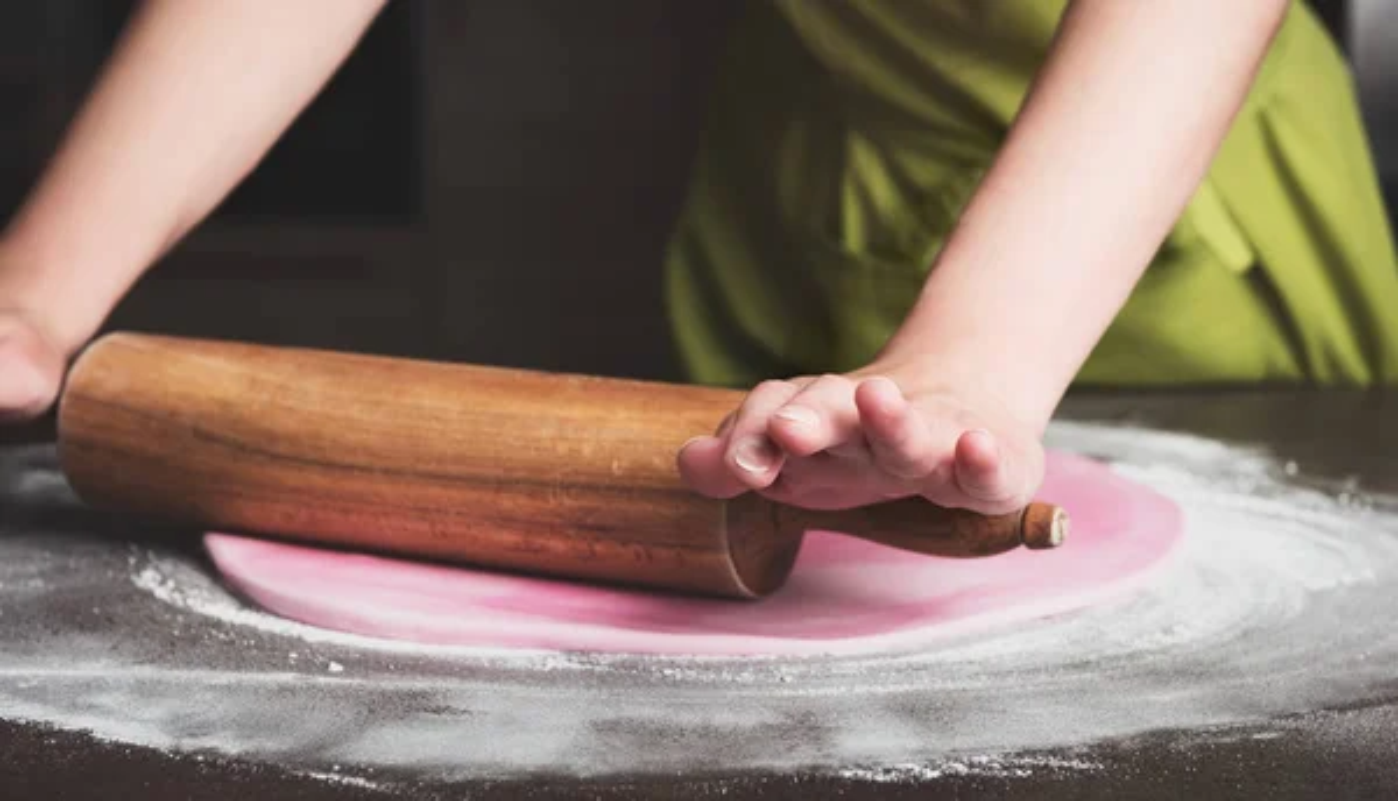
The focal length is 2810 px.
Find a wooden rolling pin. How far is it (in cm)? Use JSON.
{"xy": [450, 466], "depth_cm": 86.4}
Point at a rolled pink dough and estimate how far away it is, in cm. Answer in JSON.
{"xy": [779, 622], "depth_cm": 82.9}
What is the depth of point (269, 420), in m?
0.901
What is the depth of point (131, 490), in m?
0.938
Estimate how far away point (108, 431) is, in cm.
93.6
